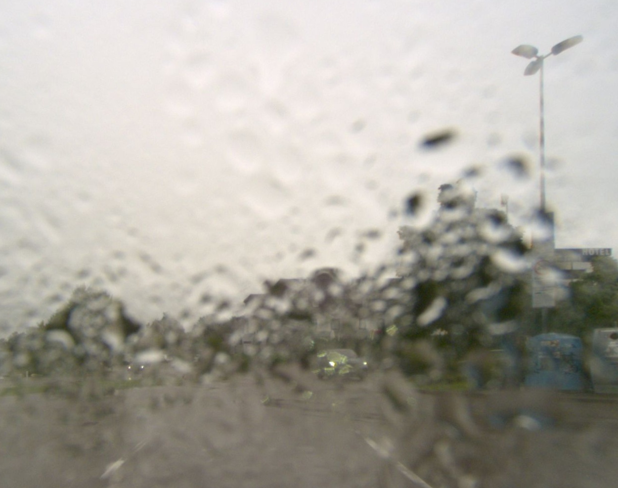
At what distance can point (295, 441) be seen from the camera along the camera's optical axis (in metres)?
7.42

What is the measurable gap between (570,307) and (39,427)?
14.9m

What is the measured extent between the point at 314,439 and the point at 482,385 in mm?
9834

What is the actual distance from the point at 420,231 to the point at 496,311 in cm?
425

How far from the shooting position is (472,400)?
12.9m

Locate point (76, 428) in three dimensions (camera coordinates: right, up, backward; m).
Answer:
(-5.09, -3.91, -8.61)

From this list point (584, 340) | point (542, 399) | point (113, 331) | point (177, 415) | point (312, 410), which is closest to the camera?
point (177, 415)

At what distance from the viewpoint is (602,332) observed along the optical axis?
1410cm

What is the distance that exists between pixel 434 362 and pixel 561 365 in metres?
27.3

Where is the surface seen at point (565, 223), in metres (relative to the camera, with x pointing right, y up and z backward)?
(7.28, 0.40, -15.00)

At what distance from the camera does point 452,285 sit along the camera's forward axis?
53.7 ft

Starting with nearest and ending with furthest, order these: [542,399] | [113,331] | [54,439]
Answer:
[54,439], [542,399], [113,331]

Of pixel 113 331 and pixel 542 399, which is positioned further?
pixel 113 331

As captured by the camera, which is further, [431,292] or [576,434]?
[431,292]

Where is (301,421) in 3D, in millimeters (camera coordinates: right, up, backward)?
(-155, -3860, -9457)

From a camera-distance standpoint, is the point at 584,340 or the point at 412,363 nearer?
the point at 584,340

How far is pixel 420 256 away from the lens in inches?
688

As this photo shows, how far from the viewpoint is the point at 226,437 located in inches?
306

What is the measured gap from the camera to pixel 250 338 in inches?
2183

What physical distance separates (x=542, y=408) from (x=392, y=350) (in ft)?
92.0

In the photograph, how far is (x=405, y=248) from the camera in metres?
17.9

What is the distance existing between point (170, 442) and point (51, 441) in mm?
2354

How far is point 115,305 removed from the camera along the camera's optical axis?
2247cm
